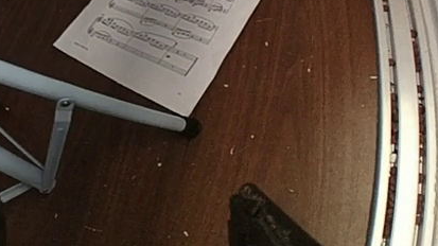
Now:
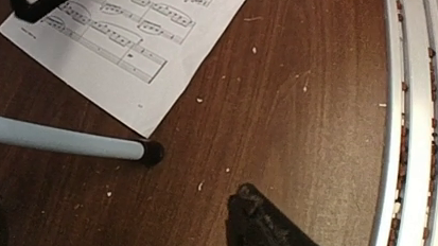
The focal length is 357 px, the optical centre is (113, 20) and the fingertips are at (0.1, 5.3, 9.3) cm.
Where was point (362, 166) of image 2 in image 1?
[360, 126]
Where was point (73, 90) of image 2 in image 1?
[123, 87]
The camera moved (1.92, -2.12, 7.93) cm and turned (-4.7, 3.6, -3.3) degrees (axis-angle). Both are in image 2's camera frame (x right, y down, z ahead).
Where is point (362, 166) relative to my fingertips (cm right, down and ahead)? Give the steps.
In image 1: (360, 126)
Lens distortion: too large to triangulate
Depth by eye ≈ 20.3 cm
Right of the camera ≈ 18.3 cm
Down from the camera ≈ 10.7 cm
From the fingertips = (right, down, depth) - fingertips = (18.3, 10.7, 20.3) - (0.1, 5.3, 9.3) = (18.2, 5.4, 11.0) cm
Between the fingers? no
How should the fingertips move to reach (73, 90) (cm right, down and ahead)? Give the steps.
In image 1: (123, 87)
Lens distortion: small
With the camera's turn undone = (123, 87) rotated by (4.7, -3.6, 3.3) degrees = (98, 57)
Disparity in y = 57 - 90 = -33 px
Pixels from centre = 57 - 20 = 37 px
Depth = (focal length * move down - pixels from centre * move ahead) / disparity = (357 * (-2.12) - 37 * 7.93) / (-33) = (-756.84 - 293.41) / (-33) = -1050.25 / (-33) = 31.8 cm
Right of the camera = (x - centre x) * depth / focal length = (73 - 113) * 31.8 / 357 = -3.6 cm
Down from the camera = (y - centre y) * depth / focal length = (90 - 20) * 31.8 / 357 = 6.2 cm
From the fingertips = (right, down, depth) - fingertips = (-3.6, 6.2, 31.8) - (0.1, 5.3, 9.3) = (-3.7, 0.9, 22.5) cm
Between the fingers? no
